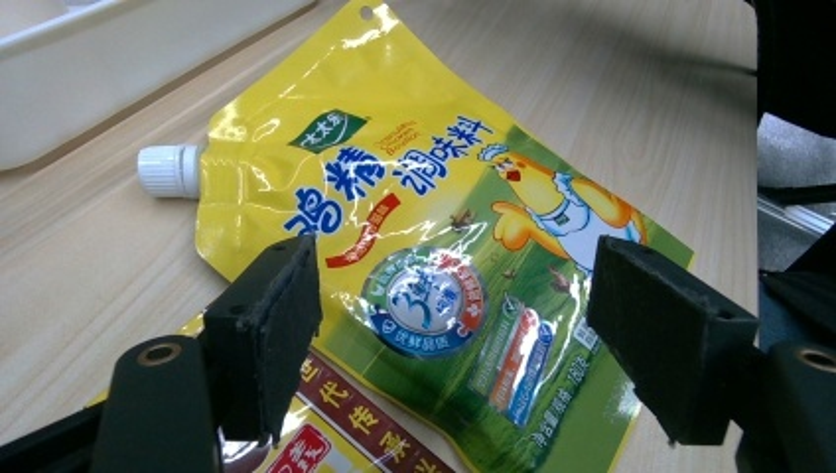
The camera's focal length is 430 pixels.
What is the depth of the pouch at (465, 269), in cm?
17.3
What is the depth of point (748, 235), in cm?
21.9
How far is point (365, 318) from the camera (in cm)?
14.2
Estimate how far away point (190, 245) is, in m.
0.16
